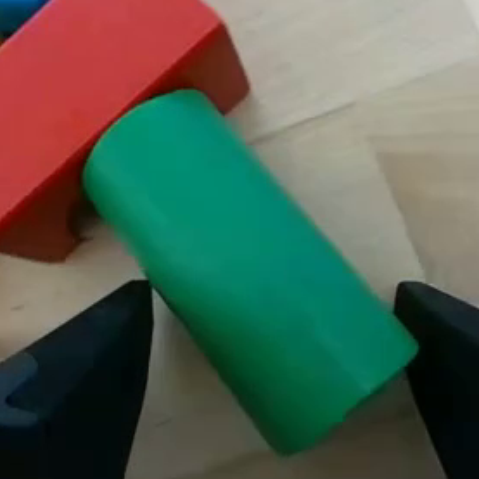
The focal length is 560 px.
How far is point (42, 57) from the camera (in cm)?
10.1
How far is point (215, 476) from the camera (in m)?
0.112
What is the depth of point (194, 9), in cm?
9.7
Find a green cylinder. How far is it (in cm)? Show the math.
Position in the image: (301, 338)
Edge pixels: (113, 125), (355, 407)
Apparent size = √((355 − 113)² + (407 − 125)²) = 372 px
True size ≈ 5.9 cm
Depth = focal length × true size ÷ apparent size = 560 × 5.9 ÷ 372 = 8.9 cm
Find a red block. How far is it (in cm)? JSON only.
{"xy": [125, 42], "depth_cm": 9.8}
